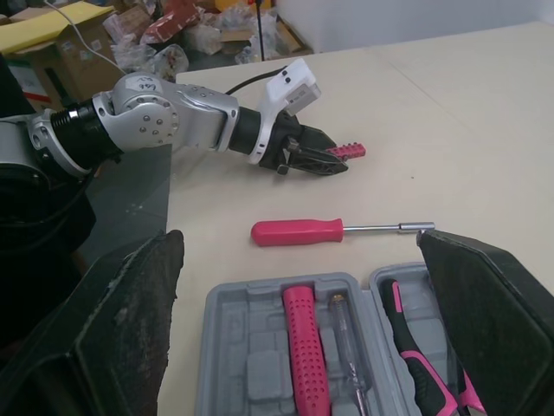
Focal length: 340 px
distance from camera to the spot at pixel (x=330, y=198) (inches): 14.1
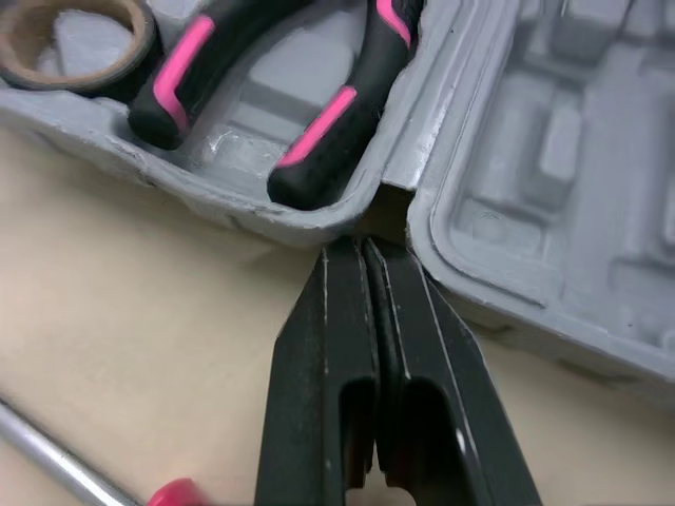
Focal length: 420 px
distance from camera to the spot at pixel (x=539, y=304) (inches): 3.1
